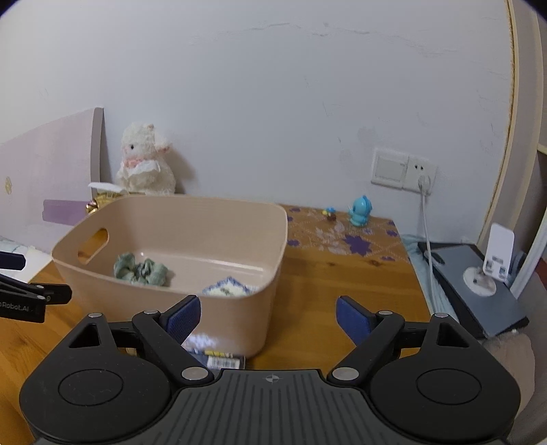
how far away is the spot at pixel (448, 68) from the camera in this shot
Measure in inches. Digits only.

15.7

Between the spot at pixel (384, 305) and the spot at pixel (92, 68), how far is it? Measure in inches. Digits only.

39.3

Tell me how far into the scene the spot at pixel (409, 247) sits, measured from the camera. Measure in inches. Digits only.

23.9

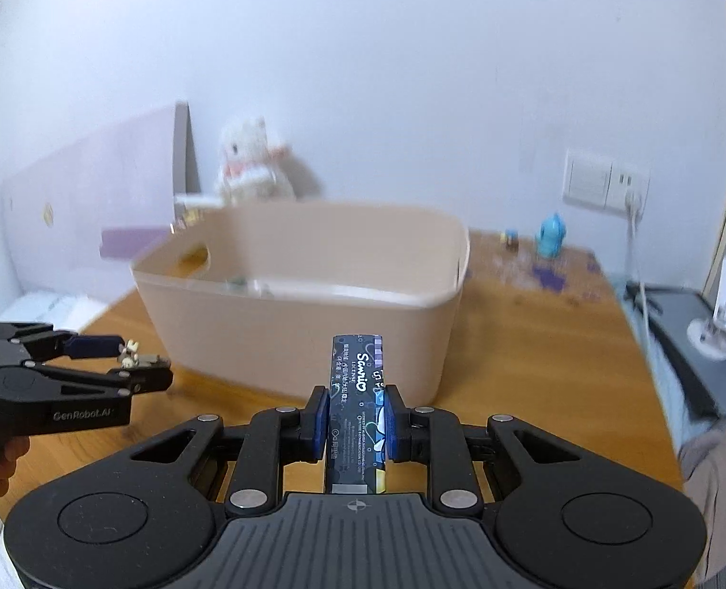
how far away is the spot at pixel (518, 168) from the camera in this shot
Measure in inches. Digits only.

22.1

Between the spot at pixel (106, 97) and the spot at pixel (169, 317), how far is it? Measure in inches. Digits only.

36.5

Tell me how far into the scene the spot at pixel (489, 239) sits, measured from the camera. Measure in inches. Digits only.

23.7

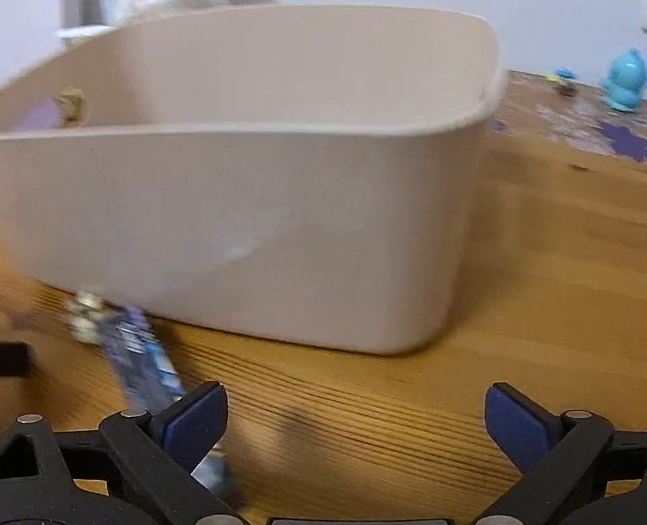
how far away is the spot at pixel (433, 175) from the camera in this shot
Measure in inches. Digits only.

5.6

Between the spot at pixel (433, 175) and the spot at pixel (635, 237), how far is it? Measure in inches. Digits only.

8.5

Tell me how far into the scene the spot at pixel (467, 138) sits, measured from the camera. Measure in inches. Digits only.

5.5

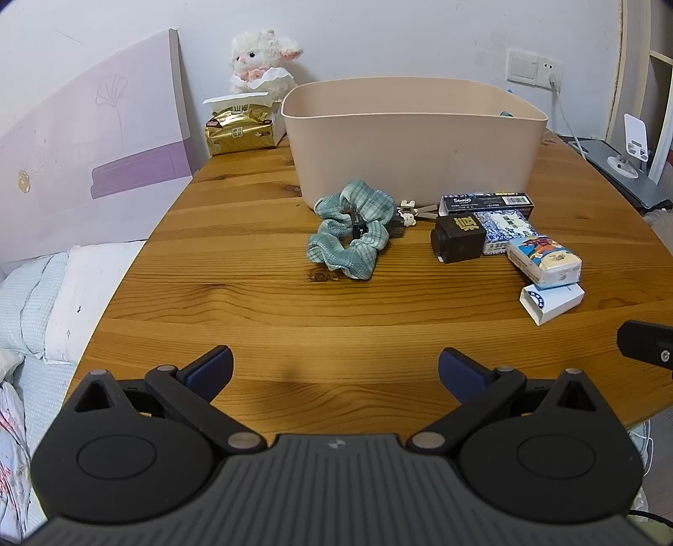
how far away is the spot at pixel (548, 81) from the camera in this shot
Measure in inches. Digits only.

21.9

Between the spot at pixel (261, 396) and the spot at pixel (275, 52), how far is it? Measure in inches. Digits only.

24.3

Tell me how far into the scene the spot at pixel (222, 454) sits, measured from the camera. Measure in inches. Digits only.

2.3

